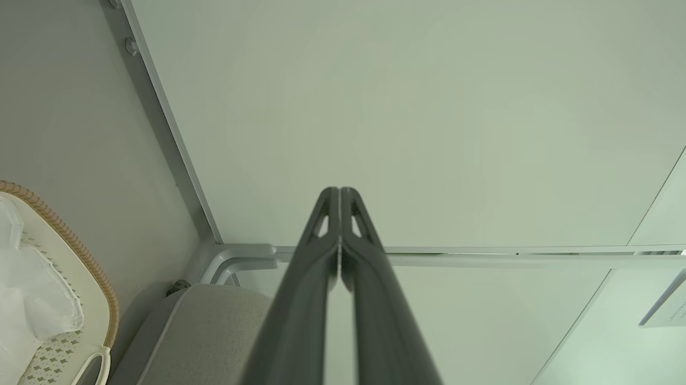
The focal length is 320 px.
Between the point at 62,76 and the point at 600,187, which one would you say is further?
the point at 600,187

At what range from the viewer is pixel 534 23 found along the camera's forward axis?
1.689ft

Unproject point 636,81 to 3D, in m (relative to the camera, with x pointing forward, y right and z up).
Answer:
(0.558, 0.532, 0.202)

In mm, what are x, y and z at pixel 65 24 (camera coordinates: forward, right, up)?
(478, -467, 284)

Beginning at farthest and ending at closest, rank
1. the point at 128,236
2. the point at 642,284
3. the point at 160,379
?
the point at 642,284
the point at 128,236
the point at 160,379

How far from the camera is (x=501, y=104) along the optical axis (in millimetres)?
613

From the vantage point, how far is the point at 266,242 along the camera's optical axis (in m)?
0.914

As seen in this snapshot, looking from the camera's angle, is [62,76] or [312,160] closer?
[62,76]

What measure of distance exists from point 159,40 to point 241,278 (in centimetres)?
73.3

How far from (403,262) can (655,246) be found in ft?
2.167

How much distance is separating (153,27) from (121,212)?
373mm

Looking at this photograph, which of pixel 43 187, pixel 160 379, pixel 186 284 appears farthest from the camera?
pixel 186 284

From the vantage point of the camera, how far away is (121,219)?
62.4 centimetres

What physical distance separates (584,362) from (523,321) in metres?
0.443

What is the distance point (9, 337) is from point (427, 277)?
904mm

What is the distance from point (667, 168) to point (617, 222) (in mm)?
172

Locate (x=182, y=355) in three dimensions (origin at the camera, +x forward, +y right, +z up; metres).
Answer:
(0.561, -0.290, -0.297)

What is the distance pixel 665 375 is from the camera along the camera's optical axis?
129.1 centimetres

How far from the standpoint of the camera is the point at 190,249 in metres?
0.885

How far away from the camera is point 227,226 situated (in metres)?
0.880

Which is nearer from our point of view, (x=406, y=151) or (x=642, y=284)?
(x=406, y=151)

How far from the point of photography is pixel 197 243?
0.920m

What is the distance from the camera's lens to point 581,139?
645 mm
